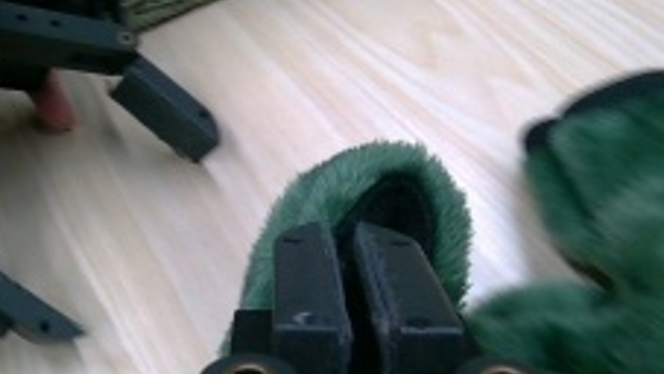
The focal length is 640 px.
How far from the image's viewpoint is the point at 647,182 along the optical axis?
0.169m

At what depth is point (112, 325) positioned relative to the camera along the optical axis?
0.652 feet

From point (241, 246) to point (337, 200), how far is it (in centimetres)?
11.8

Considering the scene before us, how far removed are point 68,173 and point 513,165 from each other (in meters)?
0.167

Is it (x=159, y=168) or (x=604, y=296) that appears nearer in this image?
(x=604, y=296)

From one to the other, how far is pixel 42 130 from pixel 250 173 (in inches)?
3.82

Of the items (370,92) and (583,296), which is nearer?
(583,296)

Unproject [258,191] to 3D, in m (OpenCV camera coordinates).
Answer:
(-0.027, 0.002, 0.228)

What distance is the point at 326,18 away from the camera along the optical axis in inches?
11.22

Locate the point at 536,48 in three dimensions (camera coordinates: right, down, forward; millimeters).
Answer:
(80, -54, 260)

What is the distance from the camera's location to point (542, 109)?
240 millimetres

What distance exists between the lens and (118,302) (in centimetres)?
20.5

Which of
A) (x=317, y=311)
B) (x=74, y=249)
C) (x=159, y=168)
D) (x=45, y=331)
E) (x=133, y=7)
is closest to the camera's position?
(x=317, y=311)

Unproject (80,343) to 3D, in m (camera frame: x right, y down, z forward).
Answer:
(-0.081, 0.050, 0.196)

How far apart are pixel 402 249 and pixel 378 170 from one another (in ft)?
0.051

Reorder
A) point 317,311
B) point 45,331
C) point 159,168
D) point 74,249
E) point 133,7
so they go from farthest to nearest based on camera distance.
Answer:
point 133,7 > point 159,168 > point 74,249 > point 45,331 > point 317,311

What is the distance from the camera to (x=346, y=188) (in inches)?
4.04

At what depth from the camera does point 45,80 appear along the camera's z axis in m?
0.238

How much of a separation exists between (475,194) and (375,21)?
0.100 meters

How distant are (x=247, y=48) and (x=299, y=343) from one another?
0.731ft

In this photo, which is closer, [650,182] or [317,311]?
[317,311]

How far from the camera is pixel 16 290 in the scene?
0.174 m

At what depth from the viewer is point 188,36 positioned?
0.287 metres
